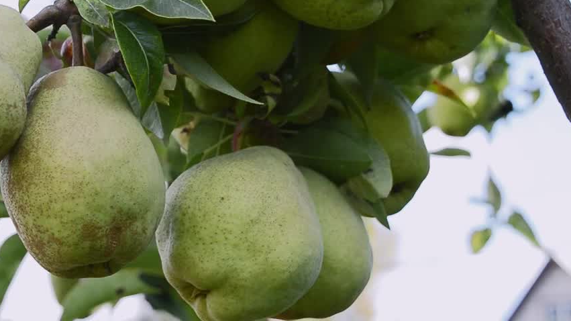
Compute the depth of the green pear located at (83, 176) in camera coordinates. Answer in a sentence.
The distance between the lens and the green pear located at (83, 176) is 51.7 centimetres.
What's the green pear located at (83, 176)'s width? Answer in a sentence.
The green pear located at (83, 176) has a width of 6.3 centimetres.
